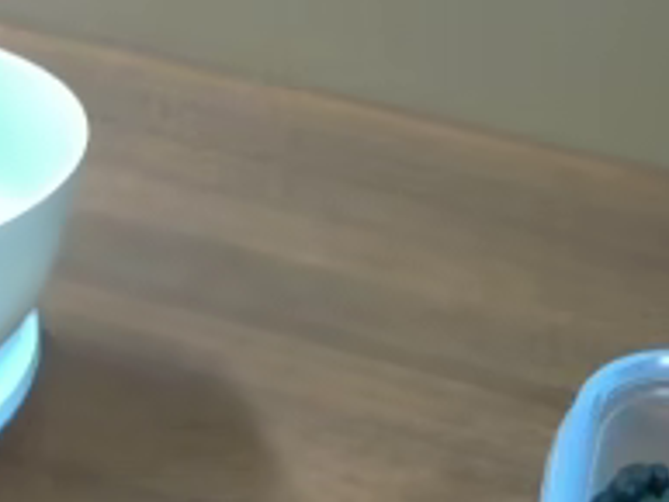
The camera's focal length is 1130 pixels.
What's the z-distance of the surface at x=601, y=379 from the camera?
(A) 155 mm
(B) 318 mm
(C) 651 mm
(B) 318 mm
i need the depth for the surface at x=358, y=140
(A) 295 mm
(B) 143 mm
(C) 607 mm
(C) 607 mm
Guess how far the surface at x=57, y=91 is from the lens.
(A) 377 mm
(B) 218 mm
(A) 377 mm
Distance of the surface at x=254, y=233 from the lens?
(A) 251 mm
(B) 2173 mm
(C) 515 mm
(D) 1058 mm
(C) 515 mm
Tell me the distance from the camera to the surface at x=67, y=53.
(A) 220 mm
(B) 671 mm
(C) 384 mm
(B) 671 mm
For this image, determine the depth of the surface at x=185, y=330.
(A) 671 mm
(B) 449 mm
(B) 449 mm
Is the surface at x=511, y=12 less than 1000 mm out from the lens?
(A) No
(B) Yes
(B) Yes
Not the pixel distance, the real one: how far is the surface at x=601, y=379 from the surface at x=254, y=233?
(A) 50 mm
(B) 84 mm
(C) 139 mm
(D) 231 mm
(D) 231 mm
